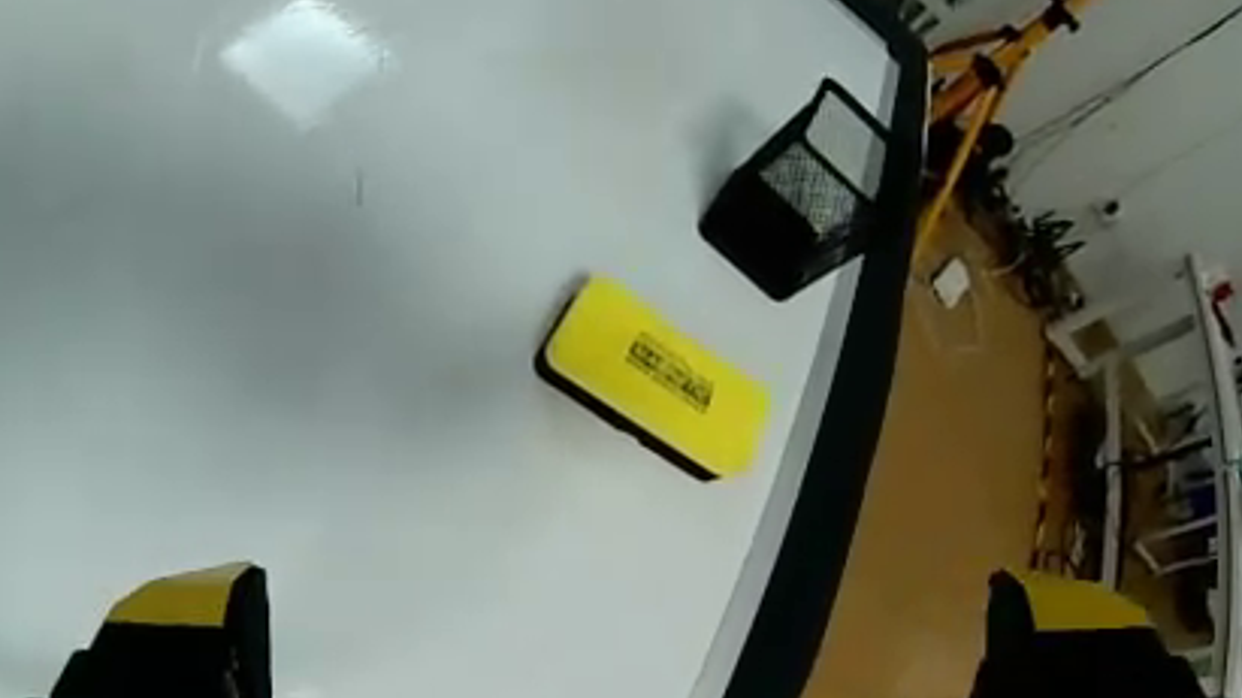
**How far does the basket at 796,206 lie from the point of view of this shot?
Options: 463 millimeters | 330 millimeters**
330 millimeters

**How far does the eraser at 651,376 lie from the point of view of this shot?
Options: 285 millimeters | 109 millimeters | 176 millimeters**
285 millimeters

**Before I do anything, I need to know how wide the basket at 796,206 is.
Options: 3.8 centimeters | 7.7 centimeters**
7.7 centimeters

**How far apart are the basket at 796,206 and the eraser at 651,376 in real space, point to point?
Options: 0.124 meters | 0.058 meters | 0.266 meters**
0.124 meters

